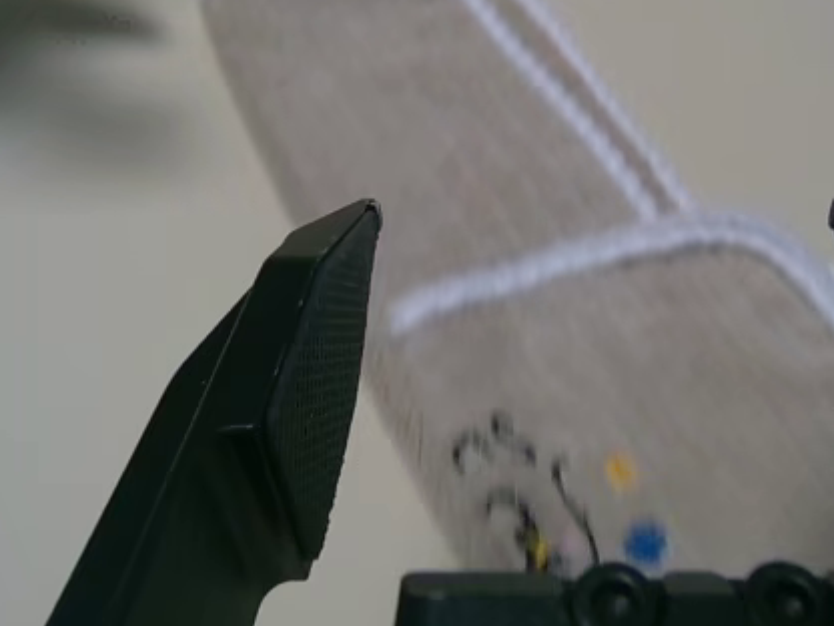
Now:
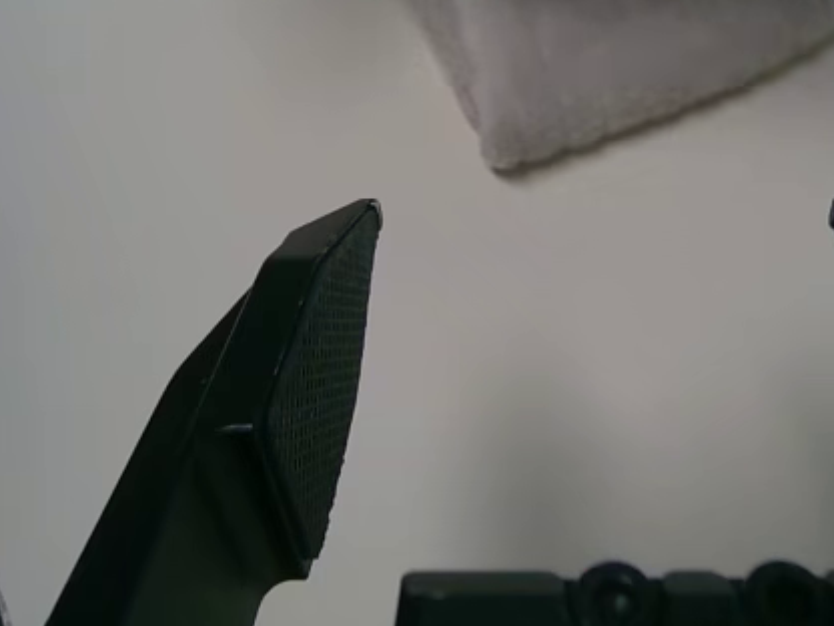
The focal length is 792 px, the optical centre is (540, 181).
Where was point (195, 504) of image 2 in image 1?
on the gripper
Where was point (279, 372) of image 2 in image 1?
on the gripper
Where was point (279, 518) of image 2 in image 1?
on the gripper
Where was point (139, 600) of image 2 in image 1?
on the gripper
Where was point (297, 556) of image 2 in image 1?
on the gripper
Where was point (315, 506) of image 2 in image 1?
on the gripper
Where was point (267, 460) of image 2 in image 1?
on the gripper
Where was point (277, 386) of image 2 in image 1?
on the gripper
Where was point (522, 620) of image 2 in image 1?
on the gripper
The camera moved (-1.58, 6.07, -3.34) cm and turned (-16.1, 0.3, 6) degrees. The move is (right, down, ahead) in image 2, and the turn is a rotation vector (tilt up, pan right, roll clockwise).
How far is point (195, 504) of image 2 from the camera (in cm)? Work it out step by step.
Same point in image 1: it moves with the camera, so can't triangulate
Depth by eye ≈ 7.3 cm
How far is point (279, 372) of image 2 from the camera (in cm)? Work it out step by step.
Same point in image 1: it moves with the camera, so can't triangulate
Depth by eye ≈ 8.4 cm
